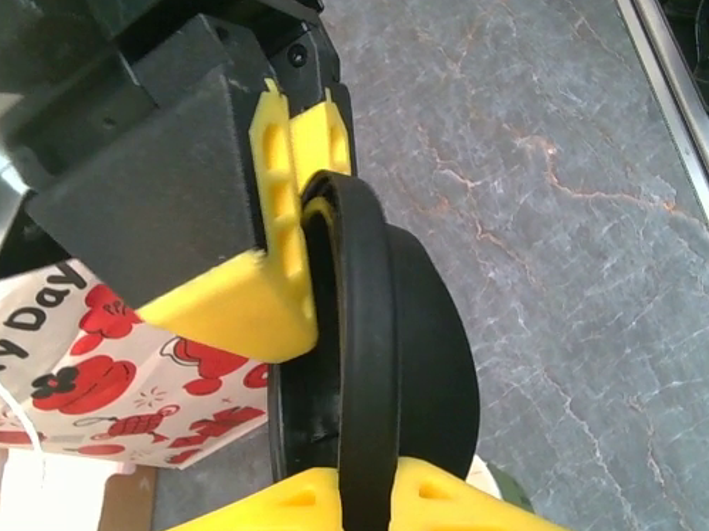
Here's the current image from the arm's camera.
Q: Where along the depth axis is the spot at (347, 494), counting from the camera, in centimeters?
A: About 8.1 cm.
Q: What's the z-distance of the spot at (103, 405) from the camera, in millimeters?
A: Roughly 340 mm.
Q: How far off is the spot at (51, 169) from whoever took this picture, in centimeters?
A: 12.8 cm or so.
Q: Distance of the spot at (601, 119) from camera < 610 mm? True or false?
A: True
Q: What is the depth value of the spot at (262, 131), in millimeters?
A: Estimated at 113 mm.
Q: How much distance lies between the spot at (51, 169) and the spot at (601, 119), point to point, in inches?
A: Approximately 15.3 in.
